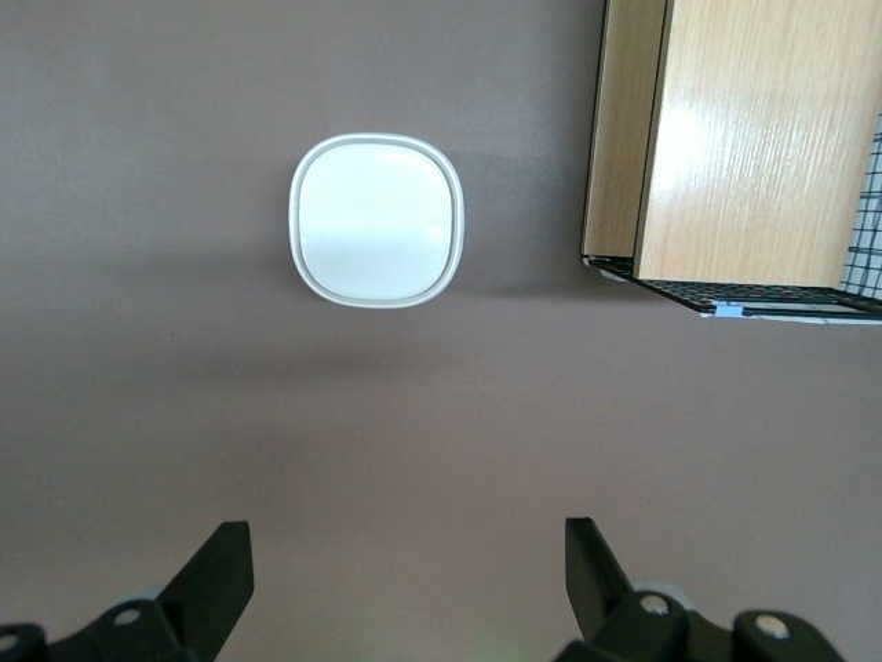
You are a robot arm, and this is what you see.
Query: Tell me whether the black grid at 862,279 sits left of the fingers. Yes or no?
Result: No
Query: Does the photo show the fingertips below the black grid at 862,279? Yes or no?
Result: Yes
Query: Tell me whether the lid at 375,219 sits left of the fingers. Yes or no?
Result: Yes
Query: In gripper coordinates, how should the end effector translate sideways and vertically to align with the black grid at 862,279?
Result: Right 31 cm and up 6 cm
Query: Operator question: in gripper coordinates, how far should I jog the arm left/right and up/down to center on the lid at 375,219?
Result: Left 4 cm and up 10 cm
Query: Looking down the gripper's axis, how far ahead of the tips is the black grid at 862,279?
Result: 24 cm
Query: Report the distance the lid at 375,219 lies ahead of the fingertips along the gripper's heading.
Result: 26 cm
